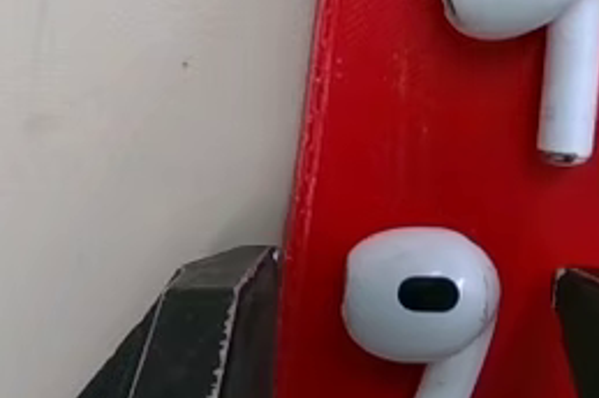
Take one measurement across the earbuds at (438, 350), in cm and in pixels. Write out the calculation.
Actual span ~ 1.5 cm
Opposite edges: (358, 341), (486, 356)
Span in pixels = sqrt((486 - 358)**2 + (356 - 341)**2) = 129 px
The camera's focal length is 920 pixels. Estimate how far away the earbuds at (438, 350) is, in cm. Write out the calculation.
Distance from the camera = focal length * actual span / span in pixels = 920 * 1.5 / 129 = 10.7 cm
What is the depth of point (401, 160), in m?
0.105
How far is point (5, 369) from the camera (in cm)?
10.9
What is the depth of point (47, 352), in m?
0.109
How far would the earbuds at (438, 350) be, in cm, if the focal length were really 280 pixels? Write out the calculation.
Distance from the camera = focal length * actual span / span in pixels = 280 * 1.5 / 129 = 3.3 cm
